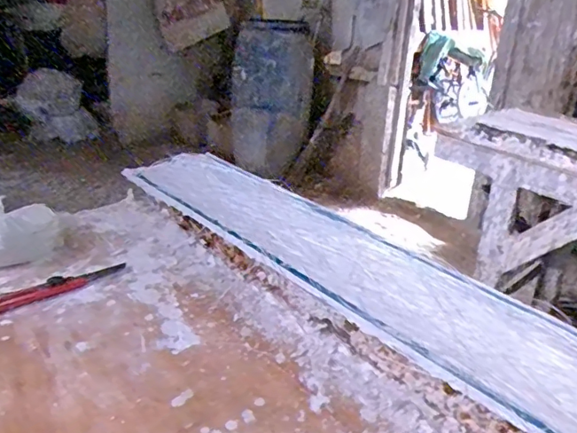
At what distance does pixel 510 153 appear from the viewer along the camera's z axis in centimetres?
142.1

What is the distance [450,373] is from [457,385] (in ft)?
0.045

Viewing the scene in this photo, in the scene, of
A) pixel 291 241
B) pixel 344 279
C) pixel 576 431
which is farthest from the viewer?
pixel 291 241

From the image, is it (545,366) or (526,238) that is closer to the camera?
(545,366)

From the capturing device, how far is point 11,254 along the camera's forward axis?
0.751m

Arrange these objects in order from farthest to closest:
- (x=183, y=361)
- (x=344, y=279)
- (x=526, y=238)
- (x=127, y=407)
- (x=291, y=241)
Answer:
(x=526, y=238) → (x=291, y=241) → (x=344, y=279) → (x=183, y=361) → (x=127, y=407)

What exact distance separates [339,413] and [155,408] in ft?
0.635

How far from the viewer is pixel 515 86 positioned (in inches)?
91.47

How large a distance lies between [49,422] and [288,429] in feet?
0.785

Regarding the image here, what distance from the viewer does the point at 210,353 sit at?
0.628m

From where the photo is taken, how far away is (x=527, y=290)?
6.521 feet

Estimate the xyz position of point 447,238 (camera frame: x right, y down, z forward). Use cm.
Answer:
(83.3, 11.5, 278.2)

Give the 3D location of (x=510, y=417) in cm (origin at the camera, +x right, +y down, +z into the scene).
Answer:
(20.8, 18.8, 49.7)

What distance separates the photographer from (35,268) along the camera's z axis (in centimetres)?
76.1

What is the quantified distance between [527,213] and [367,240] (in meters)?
0.858

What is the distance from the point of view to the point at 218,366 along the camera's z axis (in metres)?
0.609

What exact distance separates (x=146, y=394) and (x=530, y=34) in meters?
2.176

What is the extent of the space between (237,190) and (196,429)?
0.497 m

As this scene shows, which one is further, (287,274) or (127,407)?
(287,274)

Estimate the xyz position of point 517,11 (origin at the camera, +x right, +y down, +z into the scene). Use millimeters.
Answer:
(946, -846, 2203)

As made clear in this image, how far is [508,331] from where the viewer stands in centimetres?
60.3

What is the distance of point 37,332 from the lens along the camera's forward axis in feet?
2.082

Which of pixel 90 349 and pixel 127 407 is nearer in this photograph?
pixel 127 407
